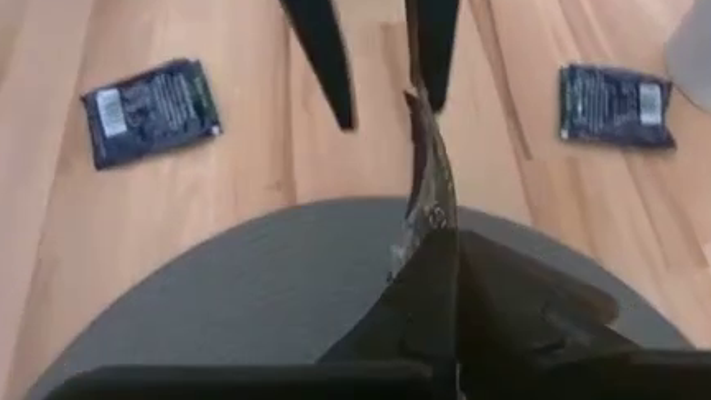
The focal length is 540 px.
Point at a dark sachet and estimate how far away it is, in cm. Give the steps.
Position in the image: (152, 112)
Endpoints: (91, 132), (209, 93)
Size in pixels = √((209 − 91)² + (132 − 93)²) = 124 px
Real size ≈ 7.2 cm
Distance from the camera = focal length × real size / size in pixels = 540 × 7.2 / 124 = 31.4 cm
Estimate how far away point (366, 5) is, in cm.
39.6
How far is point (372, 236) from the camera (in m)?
0.299
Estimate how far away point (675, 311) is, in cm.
28.8
